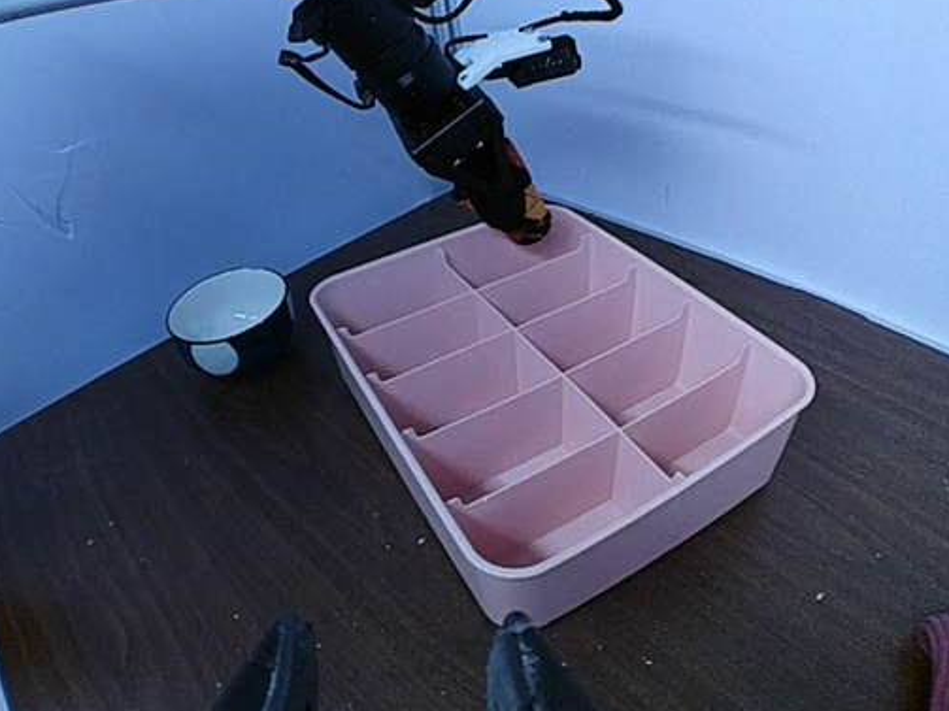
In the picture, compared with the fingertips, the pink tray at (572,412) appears higher.
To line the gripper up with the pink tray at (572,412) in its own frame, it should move 11.3 cm to the right and 13.6 cm down.
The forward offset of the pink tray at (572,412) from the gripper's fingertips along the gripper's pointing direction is 27.0 cm.
